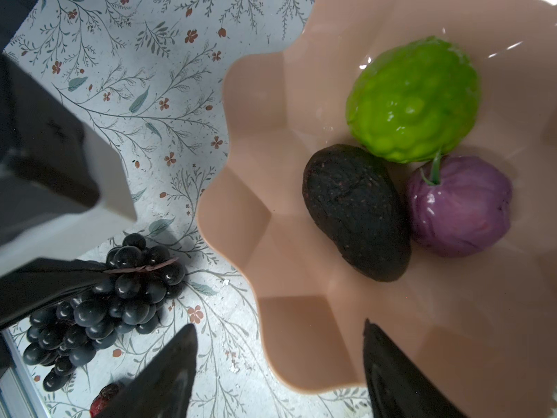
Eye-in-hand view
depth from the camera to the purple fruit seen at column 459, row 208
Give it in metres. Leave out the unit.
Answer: 0.123
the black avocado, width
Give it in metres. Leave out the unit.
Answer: 0.049
